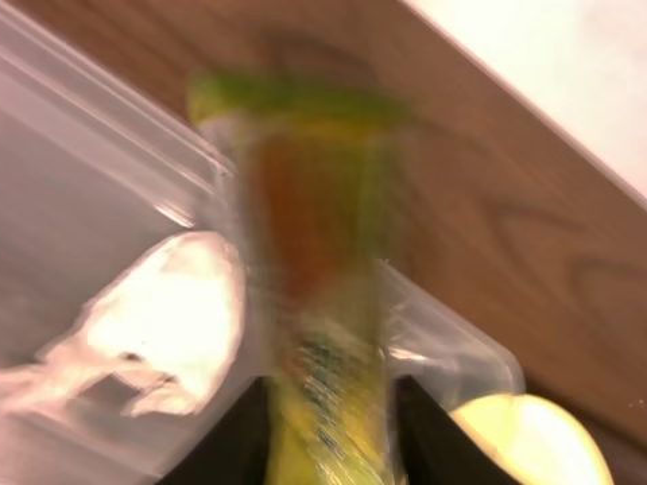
From the lens, the point at <232, 287> is about 22.6 centimetres away.
The camera sees the point at <465, 373> at a depth of 29.1 centimetres.
In camera coordinates, the point at <418, 291> has a depth of 29.0 centimetres.
The point at <116, 315> has a depth from the camera of 21.4 centimetres.
The point at <597, 309> sits 34.7 centimetres from the camera.
Measured in 3D, the distance from the point at <483, 138> to the point at <232, 287> is 22.2 centimetres.
The point at <483, 138> lies at roughly 33.0 centimetres from the camera.
The point at <116, 315> lies at a distance from the point at <508, 352> of about 25.6 centimetres.
